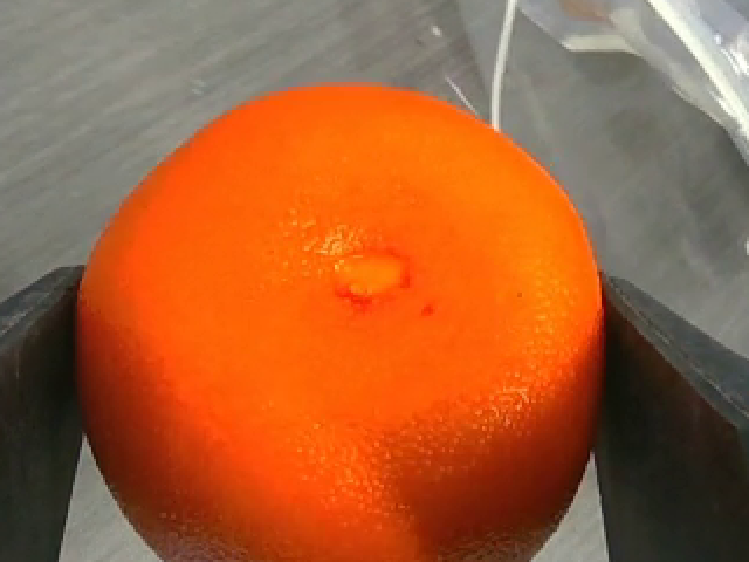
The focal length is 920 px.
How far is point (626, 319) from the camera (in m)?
0.124
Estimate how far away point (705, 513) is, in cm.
9.6
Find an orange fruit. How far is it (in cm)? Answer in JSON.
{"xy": [340, 312], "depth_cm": 11.1}
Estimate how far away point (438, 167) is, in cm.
12.4
